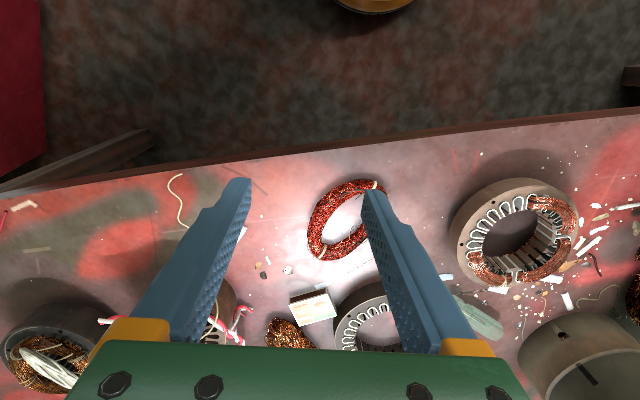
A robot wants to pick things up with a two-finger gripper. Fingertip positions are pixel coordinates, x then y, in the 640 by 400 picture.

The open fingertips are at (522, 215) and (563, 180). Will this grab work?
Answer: Yes

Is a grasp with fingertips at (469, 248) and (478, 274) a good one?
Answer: No

